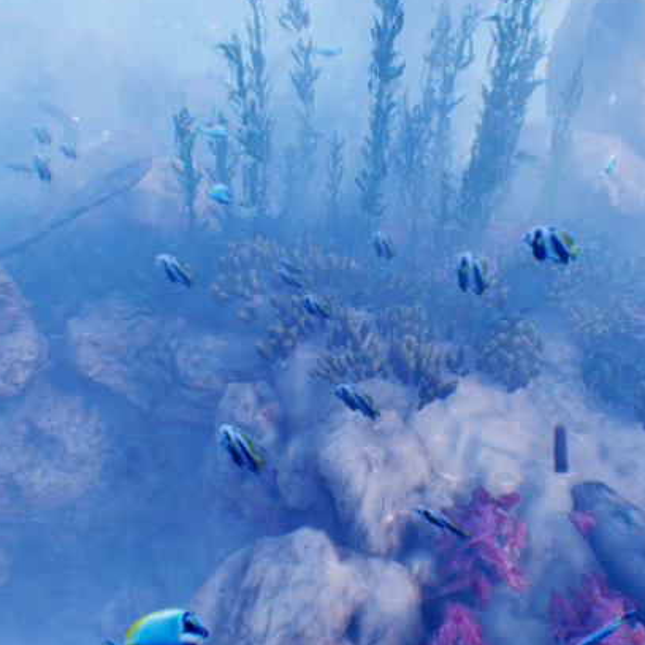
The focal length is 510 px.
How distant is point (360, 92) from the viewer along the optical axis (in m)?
31.6

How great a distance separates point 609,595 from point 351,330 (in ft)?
19.1

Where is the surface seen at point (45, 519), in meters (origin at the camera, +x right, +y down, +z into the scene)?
(-5.93, 4.26, 12.00)

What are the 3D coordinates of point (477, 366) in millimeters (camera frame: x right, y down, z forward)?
(3224, 901, 10085)

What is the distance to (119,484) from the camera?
12.1 meters

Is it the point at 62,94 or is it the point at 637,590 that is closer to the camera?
the point at 637,590

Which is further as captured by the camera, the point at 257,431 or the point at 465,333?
the point at 465,333

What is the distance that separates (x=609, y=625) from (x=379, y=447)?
18.5 feet

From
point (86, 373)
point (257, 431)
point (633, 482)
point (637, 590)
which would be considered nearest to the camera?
point (637, 590)

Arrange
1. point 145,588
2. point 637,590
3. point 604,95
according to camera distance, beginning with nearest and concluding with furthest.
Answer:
1. point 637,590
2. point 145,588
3. point 604,95

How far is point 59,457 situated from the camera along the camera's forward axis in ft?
38.5

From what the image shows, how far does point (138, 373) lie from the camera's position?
37.9 ft

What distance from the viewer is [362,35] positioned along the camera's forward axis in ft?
112

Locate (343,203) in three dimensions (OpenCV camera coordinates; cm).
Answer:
(80, -404, 1707)

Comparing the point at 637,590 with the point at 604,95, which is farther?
the point at 604,95

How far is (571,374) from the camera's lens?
10.4 meters

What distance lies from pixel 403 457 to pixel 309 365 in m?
2.90

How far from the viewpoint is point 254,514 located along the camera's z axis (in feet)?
31.6

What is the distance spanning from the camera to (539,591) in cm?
652

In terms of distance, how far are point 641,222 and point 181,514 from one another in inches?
627

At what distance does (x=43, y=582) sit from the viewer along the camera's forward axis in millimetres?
12918

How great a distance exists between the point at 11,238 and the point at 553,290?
1351cm

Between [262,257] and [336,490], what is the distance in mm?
6846
